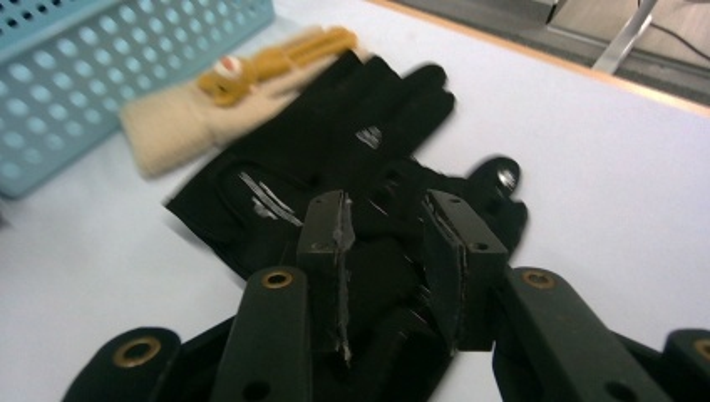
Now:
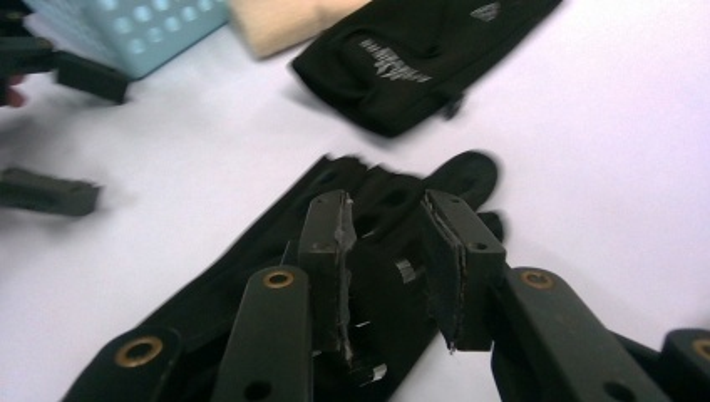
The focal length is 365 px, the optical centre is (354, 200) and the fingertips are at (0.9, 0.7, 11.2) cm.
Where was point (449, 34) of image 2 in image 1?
[336, 160]
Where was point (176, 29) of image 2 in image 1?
[59, 146]
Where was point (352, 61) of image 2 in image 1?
[229, 197]
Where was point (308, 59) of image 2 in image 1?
[188, 194]
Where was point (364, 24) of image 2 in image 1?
[245, 155]
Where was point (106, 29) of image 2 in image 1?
out of view
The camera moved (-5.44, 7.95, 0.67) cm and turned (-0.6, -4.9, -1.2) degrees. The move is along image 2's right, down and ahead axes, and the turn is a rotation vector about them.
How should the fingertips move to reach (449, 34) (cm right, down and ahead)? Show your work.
Match in image 1: (336, 160)
Lens distortion: small
Without the rotation = (336, 160) rotated by (0.6, 4.9, 1.2) degrees = (368, 156)
Shift in y = 156 − 34 = 122 px
Pixels from centre = 156 − 200 = -44 px
Depth = (focal length × move down − pixels from centre × move ahead) ÷ shift = (365 × 7.95 − (-44) × 0.67) ÷ 122 = (2901.75 − (-29.48)) ÷ 122 = 2931.23 ÷ 122 = 24.0 cm
Right of the camera = (x − centre x) × depth ÷ focal length = (449 − 354) × 24.0 ÷ 365 = 6.2 cm
Down from the camera = (y − centre y) × depth ÷ focal length = (34 − 200) × 24.0 ÷ 365 = -10.9 cm
From the fingertips = (right, down, depth) − fingertips = (6.2, -10.9, 24.0) − (0.9, 0.7, 11.2) = (5.3, -11.6, 12.8) cm
Is that point where the fingertips would close? no
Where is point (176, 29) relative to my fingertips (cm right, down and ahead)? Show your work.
Match in image 1: (59, 146)
Lens distortion: small
Without the rotation = (59, 146) rotated by (0.6, 4.9, 1.2) degrees = (108, 140)
Shift in y = 140 − 29 = 111 px
Pixels from centre = 140 − 200 = -60 px
Depth = (focal length × move down − pixels from centre × move ahead) ÷ shift = (365 × 7.95 − (-60) × 0.67) ÷ 111 = (2901.75 − (-40.2)) ÷ 111 = 2941.95 ÷ 111 = 26.5 cm
Right of the camera ≈ -13.0 cm
Down from the camera ≈ -12.6 cm
From the fingertips = (right, down, depth) − fingertips = (-13.0, -12.6, 26.5) − (0.9, 0.7, 11.2) = (-13.9, -13.3, 15.3) cm
Is that point where the fingertips would close? no
